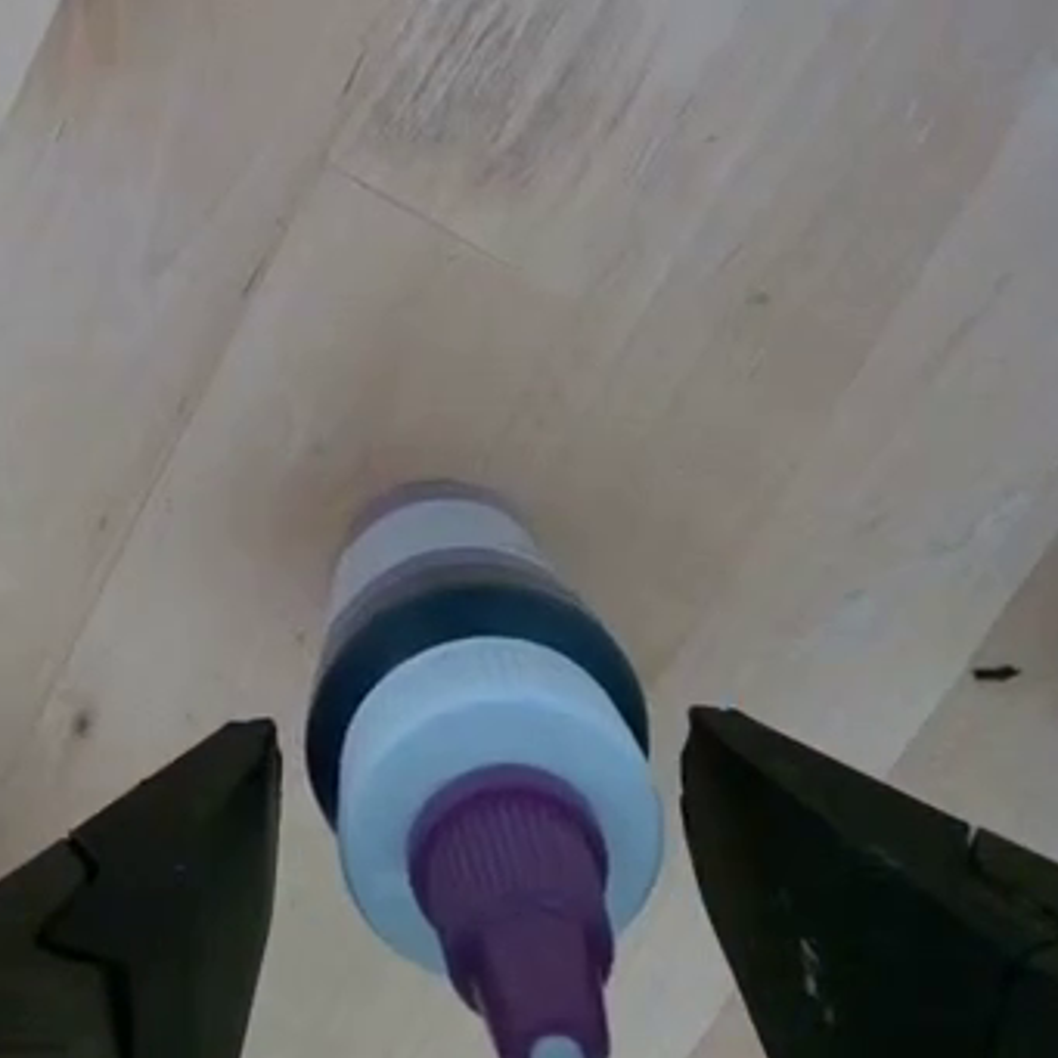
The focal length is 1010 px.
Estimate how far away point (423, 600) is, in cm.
10.3
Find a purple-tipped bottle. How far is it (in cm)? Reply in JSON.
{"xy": [479, 718], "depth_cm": 8.5}
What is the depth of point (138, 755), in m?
0.176
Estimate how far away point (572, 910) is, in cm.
7.4
